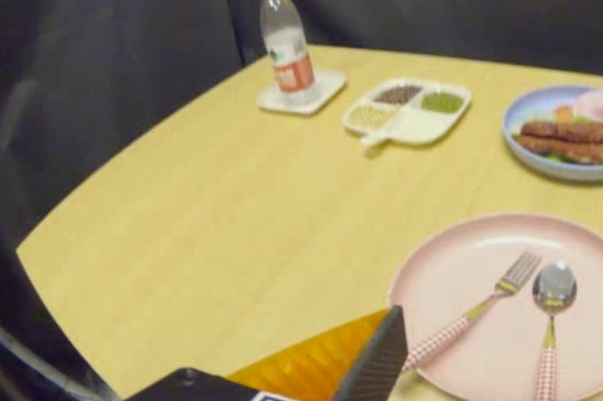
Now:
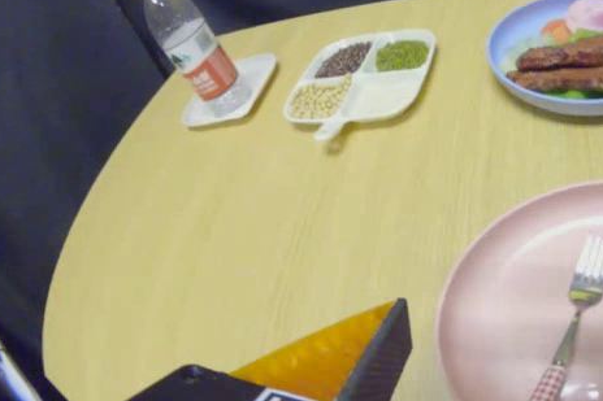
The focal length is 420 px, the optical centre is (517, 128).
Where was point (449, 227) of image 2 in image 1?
[431, 226]
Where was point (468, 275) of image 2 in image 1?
[430, 253]
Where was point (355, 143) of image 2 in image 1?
[387, 154]
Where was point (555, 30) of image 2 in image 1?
[562, 112]
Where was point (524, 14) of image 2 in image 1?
[543, 94]
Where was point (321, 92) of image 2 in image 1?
[374, 112]
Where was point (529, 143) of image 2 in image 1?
[509, 186]
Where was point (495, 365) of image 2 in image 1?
[424, 315]
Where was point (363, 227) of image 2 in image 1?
[371, 212]
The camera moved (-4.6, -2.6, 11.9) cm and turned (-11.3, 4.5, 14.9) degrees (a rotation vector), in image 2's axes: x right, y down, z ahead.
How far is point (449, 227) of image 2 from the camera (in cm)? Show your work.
Same point in image 1: (431, 226)
Lens distortion: too large to triangulate
Depth by eye ≈ 28.6 cm
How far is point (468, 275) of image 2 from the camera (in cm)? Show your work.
Same point in image 1: (430, 253)
Lens distortion: too large to triangulate
Depth by eye ≈ 23.3 cm
